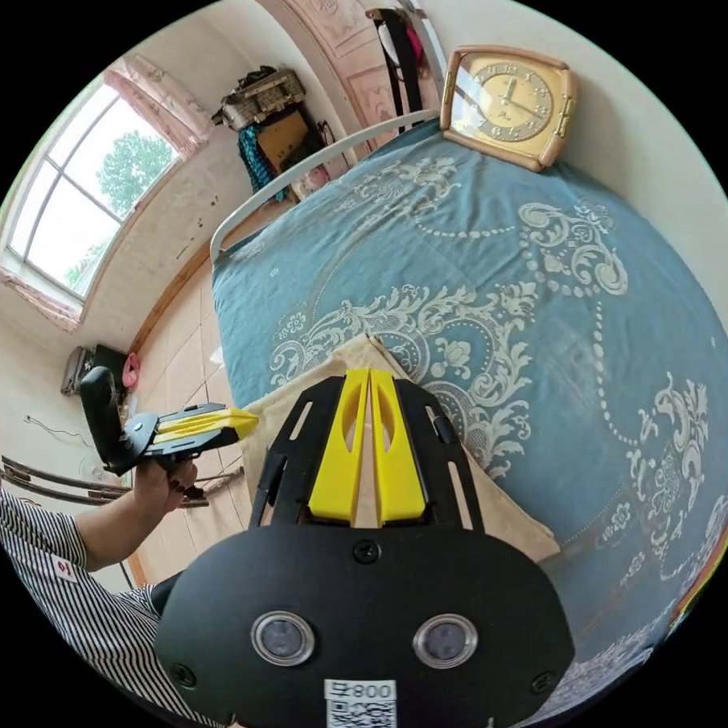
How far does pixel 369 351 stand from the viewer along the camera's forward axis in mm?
304

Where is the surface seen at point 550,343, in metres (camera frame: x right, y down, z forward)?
(0.270, -0.033, 0.260)

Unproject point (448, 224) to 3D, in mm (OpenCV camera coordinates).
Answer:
(168, -283, 391)

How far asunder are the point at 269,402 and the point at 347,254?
0.334m

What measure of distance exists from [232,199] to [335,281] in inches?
114.44

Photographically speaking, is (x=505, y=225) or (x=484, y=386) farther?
(x=505, y=225)

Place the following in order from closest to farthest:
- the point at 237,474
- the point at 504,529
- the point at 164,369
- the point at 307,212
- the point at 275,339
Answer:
the point at 504,529 < the point at 275,339 < the point at 307,212 < the point at 237,474 < the point at 164,369

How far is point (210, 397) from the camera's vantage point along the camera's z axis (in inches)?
56.71

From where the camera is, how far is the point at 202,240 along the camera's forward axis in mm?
2242

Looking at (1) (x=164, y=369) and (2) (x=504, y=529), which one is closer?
(2) (x=504, y=529)

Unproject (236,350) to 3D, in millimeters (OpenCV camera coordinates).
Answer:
(-291, -34, 468)

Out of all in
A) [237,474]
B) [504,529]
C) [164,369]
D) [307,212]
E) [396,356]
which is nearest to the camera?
[504,529]

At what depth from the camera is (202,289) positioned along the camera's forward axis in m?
2.156

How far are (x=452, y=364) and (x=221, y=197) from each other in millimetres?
3196

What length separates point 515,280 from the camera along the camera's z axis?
30.9 centimetres

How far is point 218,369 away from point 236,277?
1227 millimetres

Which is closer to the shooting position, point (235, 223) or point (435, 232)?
point (435, 232)

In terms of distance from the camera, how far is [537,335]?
0.888ft

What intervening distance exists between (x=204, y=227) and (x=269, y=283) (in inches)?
112.46

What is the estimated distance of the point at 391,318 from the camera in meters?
0.363

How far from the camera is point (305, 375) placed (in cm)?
33.7

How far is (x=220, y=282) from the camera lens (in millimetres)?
607

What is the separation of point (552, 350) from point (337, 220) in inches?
21.51
